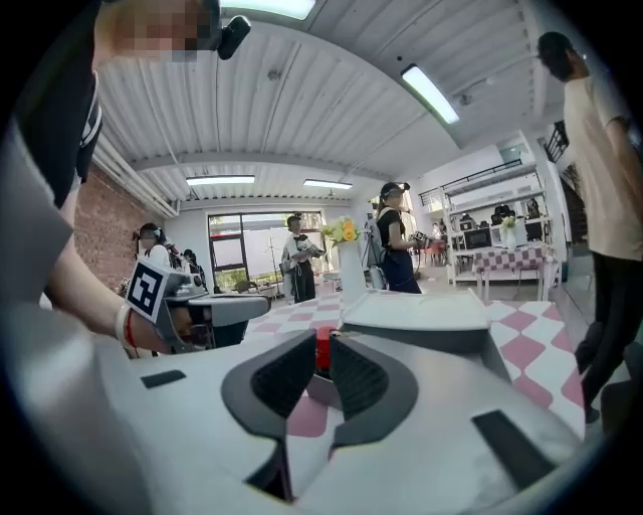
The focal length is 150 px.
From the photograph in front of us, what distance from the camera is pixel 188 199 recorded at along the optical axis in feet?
10.050

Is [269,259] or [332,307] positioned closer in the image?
[332,307]

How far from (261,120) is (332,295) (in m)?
2.360

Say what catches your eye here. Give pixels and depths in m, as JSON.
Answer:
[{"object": "box", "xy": [422, 315], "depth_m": 0.215}, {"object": "bottle", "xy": [323, 357], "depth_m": 0.157}]

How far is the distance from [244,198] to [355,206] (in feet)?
11.095

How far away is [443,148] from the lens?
2286mm

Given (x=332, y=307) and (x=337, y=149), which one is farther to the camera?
(x=337, y=149)

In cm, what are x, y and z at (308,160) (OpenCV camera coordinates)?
(-25.7, -183.7, 267.6)

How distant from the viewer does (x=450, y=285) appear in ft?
8.308

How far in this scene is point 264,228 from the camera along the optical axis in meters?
4.193

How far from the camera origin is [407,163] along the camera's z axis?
3019 mm

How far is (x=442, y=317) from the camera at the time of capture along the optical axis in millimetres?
188

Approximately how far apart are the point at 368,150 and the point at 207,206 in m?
4.078

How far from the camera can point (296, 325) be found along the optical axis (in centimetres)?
43.9

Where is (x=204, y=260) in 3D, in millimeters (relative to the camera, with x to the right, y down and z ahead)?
(-3083, 142, 3392)

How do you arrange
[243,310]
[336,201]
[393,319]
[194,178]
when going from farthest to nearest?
[336,201], [194,178], [393,319], [243,310]

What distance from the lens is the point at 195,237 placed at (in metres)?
3.278

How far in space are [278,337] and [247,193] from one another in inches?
173.00
